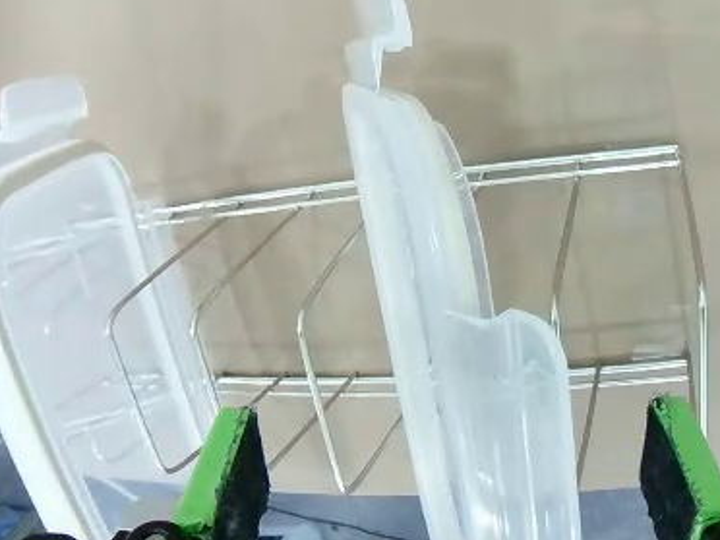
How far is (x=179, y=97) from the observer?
0.30 m

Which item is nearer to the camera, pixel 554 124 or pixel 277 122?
pixel 554 124

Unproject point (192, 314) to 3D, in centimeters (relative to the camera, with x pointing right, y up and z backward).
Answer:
(-8.2, -2.2, -33.6)

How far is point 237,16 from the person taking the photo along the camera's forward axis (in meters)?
0.27

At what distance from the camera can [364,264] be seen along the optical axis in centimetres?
29.9

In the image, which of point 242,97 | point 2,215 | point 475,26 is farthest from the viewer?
point 242,97

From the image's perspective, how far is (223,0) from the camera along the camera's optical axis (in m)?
0.27

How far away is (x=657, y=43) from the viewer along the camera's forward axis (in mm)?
221

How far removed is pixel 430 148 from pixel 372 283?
18.3 centimetres

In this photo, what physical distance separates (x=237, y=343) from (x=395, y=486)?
10.7 cm

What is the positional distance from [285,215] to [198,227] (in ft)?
0.16

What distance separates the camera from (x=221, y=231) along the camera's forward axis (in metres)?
0.32

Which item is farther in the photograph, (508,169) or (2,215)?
(508,169)

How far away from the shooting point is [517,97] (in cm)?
24.8

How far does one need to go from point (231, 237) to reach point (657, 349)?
0.19 m

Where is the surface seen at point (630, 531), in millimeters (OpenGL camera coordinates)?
(562, -569, -1352)

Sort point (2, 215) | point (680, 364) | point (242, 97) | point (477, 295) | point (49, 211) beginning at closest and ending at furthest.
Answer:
point (477, 295)
point (2, 215)
point (49, 211)
point (680, 364)
point (242, 97)

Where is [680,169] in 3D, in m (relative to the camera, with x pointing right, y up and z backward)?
(0.116, 0.036, -0.235)

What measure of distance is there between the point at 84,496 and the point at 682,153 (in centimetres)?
22.7

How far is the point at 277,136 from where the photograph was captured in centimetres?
29.0

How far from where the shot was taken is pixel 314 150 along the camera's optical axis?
0.29 m

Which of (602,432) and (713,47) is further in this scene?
(602,432)

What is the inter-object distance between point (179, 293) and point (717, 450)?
0.26 m
